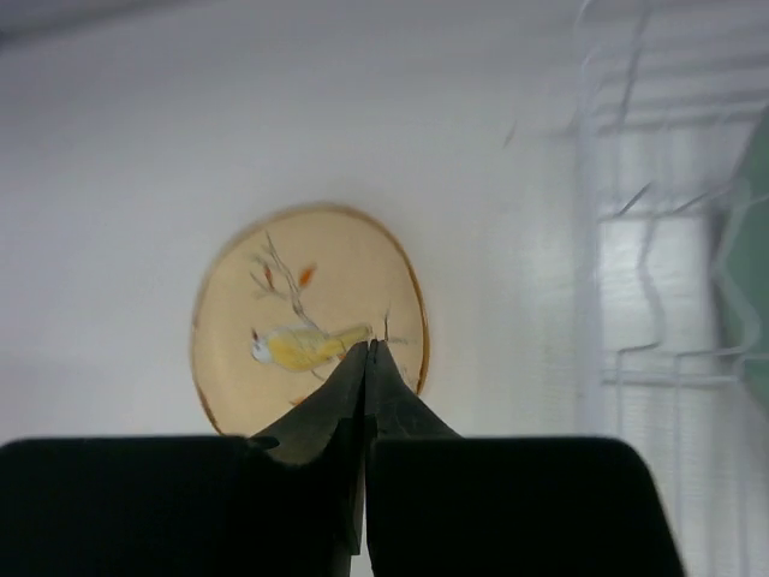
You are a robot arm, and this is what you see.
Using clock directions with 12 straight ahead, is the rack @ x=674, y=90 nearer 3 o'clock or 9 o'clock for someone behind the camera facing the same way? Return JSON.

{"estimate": "3 o'clock"}

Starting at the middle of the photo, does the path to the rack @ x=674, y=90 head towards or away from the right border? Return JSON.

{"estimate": "towards"}

